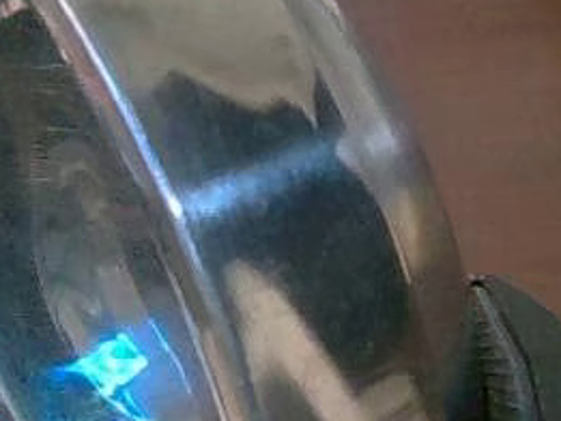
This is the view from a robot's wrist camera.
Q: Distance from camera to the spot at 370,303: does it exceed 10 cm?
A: nope
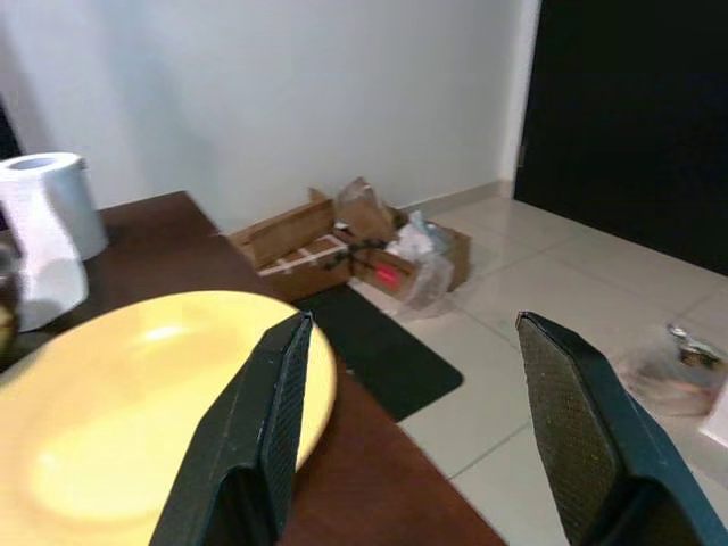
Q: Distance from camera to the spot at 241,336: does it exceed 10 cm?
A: yep
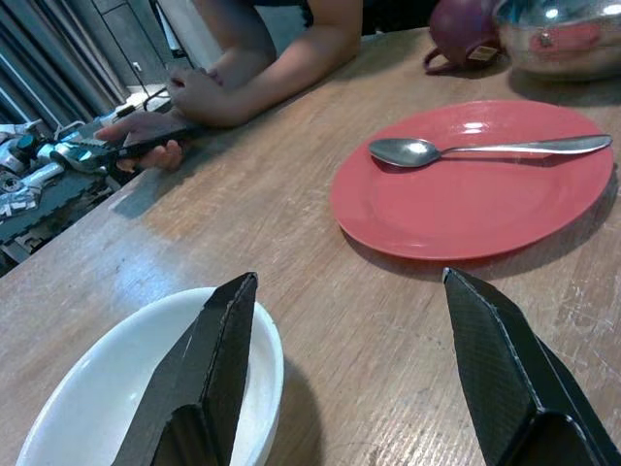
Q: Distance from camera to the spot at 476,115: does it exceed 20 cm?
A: yep
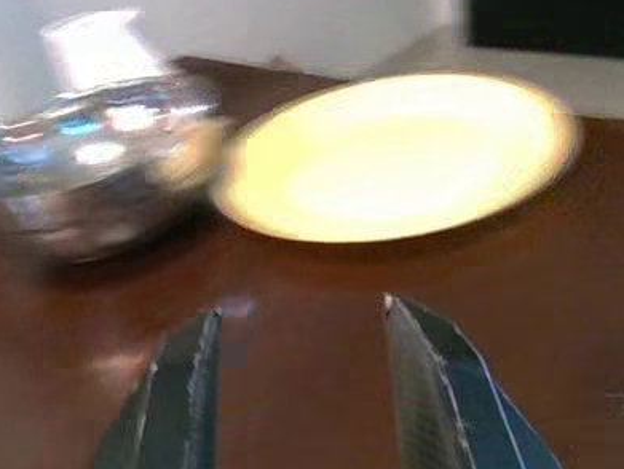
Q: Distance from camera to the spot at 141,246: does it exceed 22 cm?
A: yep
